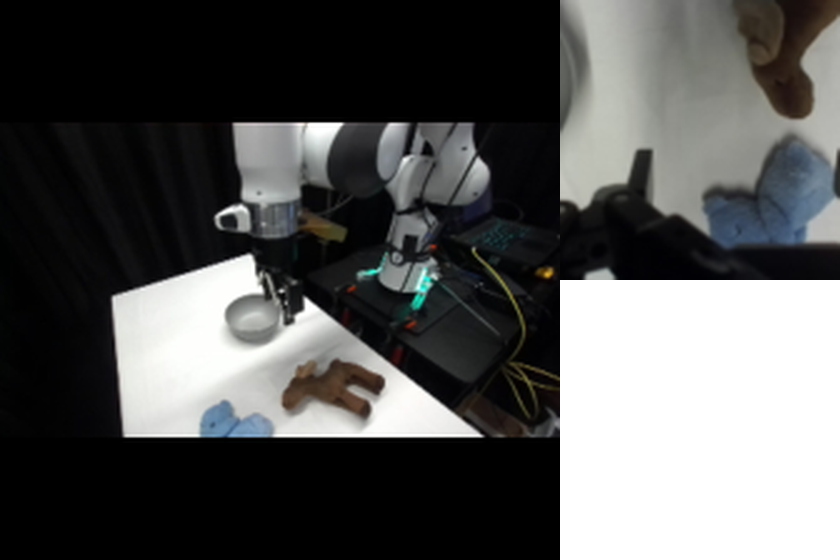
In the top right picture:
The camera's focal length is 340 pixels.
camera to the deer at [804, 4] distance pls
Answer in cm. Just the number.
28
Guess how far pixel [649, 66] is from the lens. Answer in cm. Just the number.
34
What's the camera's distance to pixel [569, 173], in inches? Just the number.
15
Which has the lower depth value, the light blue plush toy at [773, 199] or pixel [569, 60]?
pixel [569, 60]
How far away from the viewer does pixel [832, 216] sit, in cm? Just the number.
42
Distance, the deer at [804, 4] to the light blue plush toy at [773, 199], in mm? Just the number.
192
